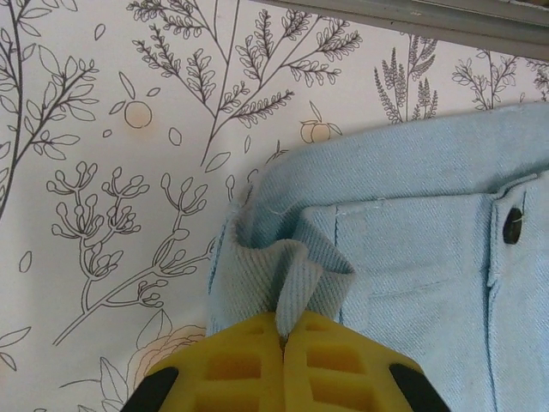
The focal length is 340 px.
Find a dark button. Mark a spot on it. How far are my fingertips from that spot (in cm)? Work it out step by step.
Where the fingertips would meet: at (283, 328), depth ≈ 9.4 cm
Dark button: at (513, 225), depth ≈ 16.5 cm
Forward = object depth - fingertip depth = 16.5 - 9.4 = 7.1 cm
Right of the fingertips ≈ 11.6 cm
Down from the fingertips ≈ -2.5 cm
Distance = √(forward² + right² + down²) = √(7.1² + 11.6² + (-2.5)²) = 13.8 cm
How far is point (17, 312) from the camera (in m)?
0.105
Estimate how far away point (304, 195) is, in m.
0.133
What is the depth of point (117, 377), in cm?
11.7
